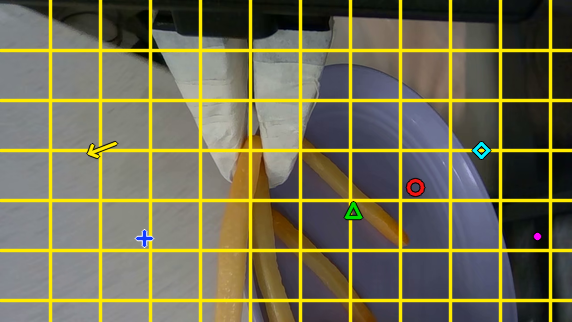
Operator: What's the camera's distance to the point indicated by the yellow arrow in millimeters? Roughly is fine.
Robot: 229
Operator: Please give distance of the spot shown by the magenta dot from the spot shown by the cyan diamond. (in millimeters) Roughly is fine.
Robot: 154
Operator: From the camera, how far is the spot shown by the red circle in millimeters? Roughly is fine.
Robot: 198
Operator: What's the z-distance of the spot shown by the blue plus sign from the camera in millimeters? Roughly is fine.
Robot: 219
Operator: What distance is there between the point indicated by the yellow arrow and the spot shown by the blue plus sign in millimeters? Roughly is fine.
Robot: 83
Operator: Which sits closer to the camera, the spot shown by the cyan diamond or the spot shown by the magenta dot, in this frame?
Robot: spot shown by the magenta dot
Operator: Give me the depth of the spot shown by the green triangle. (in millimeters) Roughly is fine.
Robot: 180
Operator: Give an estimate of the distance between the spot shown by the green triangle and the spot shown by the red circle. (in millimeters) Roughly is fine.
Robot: 52
